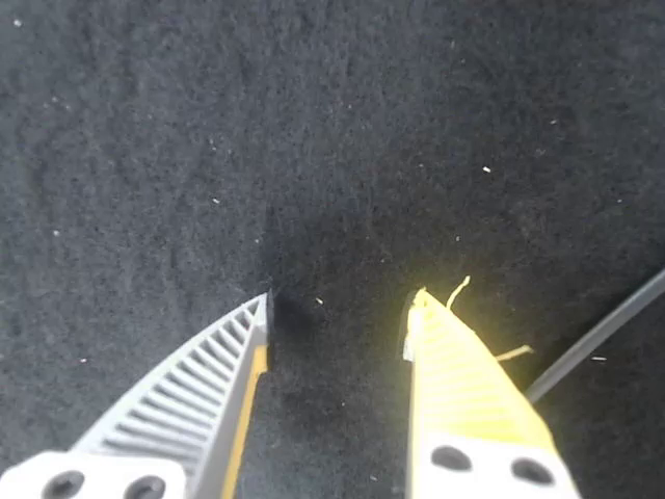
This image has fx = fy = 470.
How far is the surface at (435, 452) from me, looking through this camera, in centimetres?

Roughly 7.1 centimetres from the viewpoint.

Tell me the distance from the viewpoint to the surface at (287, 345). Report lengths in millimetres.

About 125 millimetres from the camera.

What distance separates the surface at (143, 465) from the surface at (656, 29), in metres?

They're about 0.139 metres apart.

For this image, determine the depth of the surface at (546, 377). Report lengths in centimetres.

About 12.4 centimetres from the camera.

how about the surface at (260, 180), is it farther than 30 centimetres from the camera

No.

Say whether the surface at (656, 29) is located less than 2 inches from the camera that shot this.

No.

